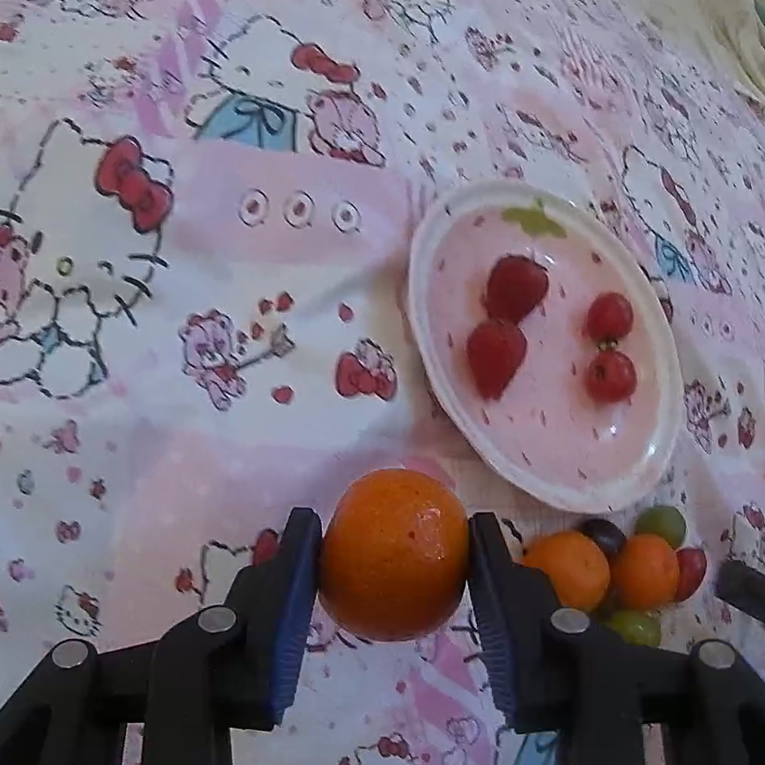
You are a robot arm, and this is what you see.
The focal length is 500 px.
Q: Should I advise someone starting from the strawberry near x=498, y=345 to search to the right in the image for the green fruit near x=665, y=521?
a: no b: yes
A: b
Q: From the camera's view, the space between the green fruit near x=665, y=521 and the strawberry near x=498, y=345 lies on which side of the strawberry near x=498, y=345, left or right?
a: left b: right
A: b
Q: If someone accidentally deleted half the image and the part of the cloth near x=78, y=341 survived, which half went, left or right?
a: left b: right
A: b
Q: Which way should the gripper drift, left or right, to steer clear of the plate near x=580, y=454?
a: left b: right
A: a
